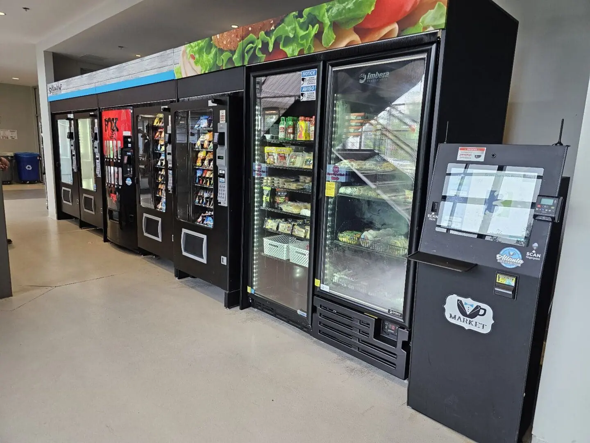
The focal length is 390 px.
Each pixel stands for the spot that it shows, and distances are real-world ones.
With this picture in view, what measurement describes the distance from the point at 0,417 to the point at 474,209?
2824 millimetres

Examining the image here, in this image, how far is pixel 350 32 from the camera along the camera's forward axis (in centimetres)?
258

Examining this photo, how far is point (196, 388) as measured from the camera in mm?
2475

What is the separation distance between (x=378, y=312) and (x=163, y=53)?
11.9 ft

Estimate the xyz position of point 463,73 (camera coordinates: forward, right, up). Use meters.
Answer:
(2.35, 1.02, 0.90)

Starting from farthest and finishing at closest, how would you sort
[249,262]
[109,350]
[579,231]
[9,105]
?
1. [9,105]
2. [249,262]
3. [109,350]
4. [579,231]

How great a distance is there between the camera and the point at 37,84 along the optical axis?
14047 millimetres

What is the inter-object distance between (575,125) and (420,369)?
2131 mm

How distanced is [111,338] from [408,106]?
2.84 metres

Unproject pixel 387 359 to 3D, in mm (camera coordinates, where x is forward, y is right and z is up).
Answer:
(2639, 632, -942)

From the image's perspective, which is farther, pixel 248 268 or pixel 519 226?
pixel 248 268

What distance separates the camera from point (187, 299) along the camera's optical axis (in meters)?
3.90

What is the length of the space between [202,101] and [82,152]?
160 inches

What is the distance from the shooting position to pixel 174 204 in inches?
169

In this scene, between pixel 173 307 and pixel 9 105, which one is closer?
pixel 173 307

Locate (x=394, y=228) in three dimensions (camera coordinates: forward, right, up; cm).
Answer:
(296, 76, -5)

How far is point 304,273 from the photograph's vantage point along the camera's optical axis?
3.51m

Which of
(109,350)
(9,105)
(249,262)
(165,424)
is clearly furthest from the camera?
(9,105)

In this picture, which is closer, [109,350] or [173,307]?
[109,350]

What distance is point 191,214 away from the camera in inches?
167

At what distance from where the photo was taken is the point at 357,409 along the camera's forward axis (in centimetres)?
232

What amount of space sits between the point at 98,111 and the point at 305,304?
4465 millimetres

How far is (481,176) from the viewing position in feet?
6.48
